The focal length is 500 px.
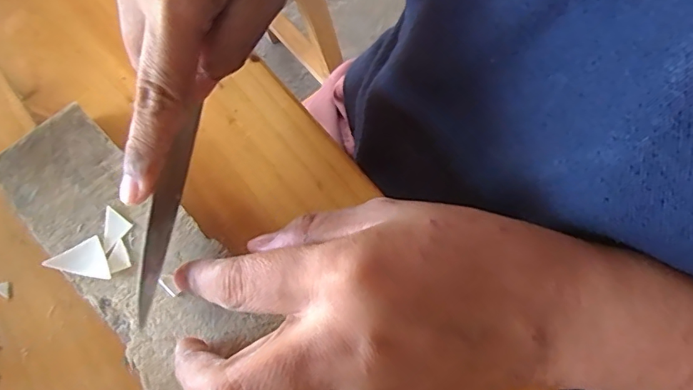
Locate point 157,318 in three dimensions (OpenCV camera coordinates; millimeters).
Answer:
(-77, 50, 202)

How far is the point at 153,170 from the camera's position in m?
0.19

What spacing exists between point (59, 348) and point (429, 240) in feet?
0.54

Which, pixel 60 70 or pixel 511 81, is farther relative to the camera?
pixel 60 70

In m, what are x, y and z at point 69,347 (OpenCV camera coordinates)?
(-0.119, 0.065, 0.213)

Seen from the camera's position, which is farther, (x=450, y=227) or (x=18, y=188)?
(x=18, y=188)

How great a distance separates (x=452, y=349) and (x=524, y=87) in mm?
109

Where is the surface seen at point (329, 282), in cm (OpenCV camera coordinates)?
(-0.5, 2.7, 15.5)

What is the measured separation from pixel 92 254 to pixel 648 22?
22.4cm

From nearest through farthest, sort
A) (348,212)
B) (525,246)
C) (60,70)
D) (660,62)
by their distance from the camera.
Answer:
(660,62) < (525,246) < (348,212) < (60,70)

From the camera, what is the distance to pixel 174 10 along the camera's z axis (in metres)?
0.17

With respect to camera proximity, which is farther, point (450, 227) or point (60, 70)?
point (60, 70)

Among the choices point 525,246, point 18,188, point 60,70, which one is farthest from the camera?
point 60,70

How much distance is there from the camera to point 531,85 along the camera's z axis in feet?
0.65

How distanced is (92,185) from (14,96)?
0.08m

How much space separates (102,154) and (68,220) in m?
0.03

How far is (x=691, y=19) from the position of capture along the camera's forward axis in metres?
0.14

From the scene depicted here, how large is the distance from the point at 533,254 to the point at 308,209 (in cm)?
10.4

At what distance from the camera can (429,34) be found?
0.748ft

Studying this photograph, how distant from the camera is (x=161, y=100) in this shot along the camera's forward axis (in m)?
0.19

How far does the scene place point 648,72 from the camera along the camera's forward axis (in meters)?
0.15

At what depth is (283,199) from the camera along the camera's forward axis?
9.26 inches

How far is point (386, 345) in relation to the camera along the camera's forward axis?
15.2 cm
